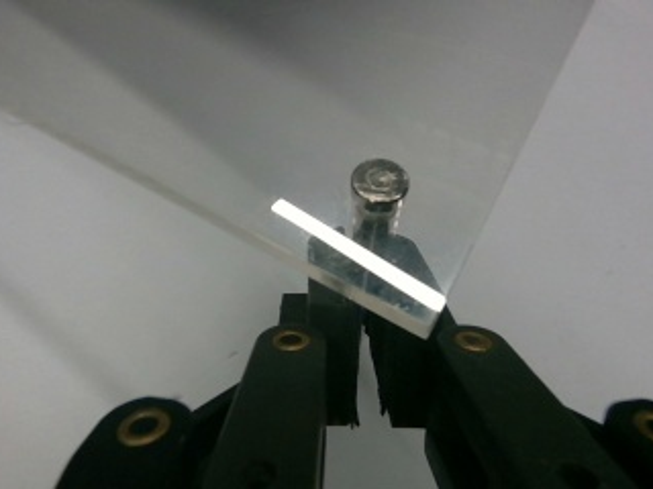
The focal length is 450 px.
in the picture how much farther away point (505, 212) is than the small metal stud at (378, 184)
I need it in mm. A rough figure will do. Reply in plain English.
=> About 70 mm further away.
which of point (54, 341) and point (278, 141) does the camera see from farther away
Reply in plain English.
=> point (278, 141)
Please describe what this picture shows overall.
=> A dark gripper reaches in from the bottom of the view, with brass-colored rings at its joints. A clear, flat panel with a bright reflection near its corner extends over the fingertips, and a small, shiny metal piece is seen near them. The background is a plain, pale grey surface.
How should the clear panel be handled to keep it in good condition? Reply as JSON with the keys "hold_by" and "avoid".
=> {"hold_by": "the edges, with a gentle grip", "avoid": "scratching or smudging the flat faces"}
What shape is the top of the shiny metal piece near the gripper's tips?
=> The top of the metal piece is round.
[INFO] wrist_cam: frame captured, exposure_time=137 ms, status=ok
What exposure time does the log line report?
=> 137 ms
